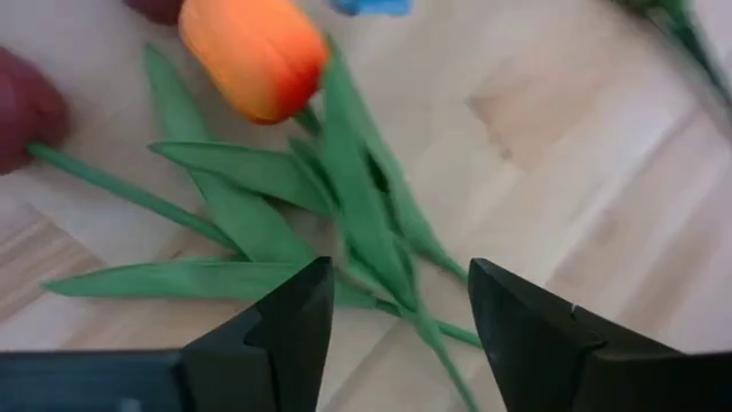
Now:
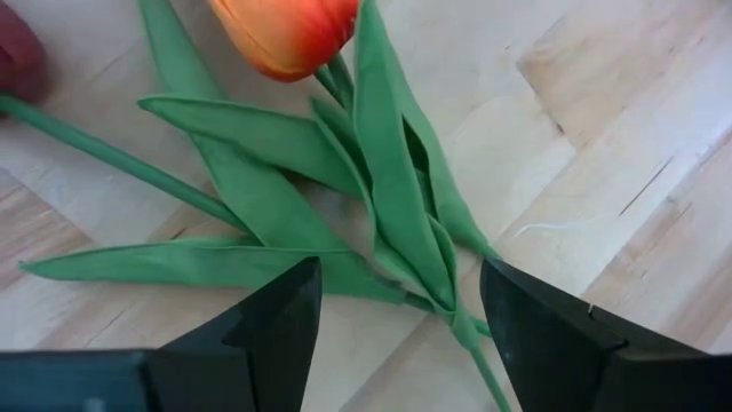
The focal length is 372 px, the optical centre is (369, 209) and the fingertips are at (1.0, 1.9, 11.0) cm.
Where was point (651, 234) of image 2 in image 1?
[593, 240]
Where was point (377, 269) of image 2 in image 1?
[351, 280]
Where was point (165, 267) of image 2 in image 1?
[169, 282]
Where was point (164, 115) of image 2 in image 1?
[169, 156]
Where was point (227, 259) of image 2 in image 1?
[221, 273]
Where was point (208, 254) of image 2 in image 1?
[206, 270]
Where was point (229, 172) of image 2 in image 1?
[221, 200]
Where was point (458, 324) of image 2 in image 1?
[422, 326]
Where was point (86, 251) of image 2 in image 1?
[101, 270]
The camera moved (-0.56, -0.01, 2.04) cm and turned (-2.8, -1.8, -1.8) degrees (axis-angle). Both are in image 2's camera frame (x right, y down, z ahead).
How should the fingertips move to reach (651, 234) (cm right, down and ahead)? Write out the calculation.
Match in image 1: (593, 240)
Lens distortion: small
Corrected for the turn = (593, 240) rotated by (2.8, 1.8, 1.8) degrees = (608, 229)
Disparity in x = 608 − 651 = -43 px
Pixels from centre = 608 − 369 = 239 px
Depth = (focal length × move right − pixels from centre × move ahead) ÷ disparity = (372 × (-0.56) − 239 × 2.04) ÷ (-43) = (-208.32 − 487.56) ÷ (-43) = -695.88 ÷ (-43) = 16.2 cm
Right of the camera ≈ 12.5 cm
Down from the camera ≈ 1.1 cm
From the fingertips = (right, down, depth) − fingertips = (12.5, 1.1, 16.2) − (1.0, 1.9, 11.0) = (11.5, -0.8, 5.2) cm
Between the fingers? no
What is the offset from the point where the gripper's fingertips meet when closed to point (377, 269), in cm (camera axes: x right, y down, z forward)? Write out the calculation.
Match in image 1: (351, 280)
Lens distortion: small
Corrected for the turn = (351, 280) rotated by (2.8, 1.8, 1.8) degrees = (361, 261)
Disparity in x = 361 − 377 = -16 px
Pixels from centre = 361 − 369 = -8 px
Depth = (focal length × move right − pixels from centre × move ahead) ÷ disparity = (372 × (-0.56) − (-8) × 2.04) ÷ (-16) = (-208.32 − (-16.32)) ÷ (-16) = -192 ÷ (-16) = 12.0 cm
Right of the camera = (x − centre x) × depth ÷ focal length = (377 − 369) × 12.0 ÷ 372 = 0.3 cm
Down from the camera = (y − centre y) × depth ÷ focal length = (269 − 209) × 12.0 ÷ 372 = 1.9 cm
From the fingertips = (right, down, depth) − fingertips = (0.3, 1.9, 12.0) − (1.0, 1.9, 11.0) = (-0.7, 0.0, 1.0) cm
Between the fingers? maybe
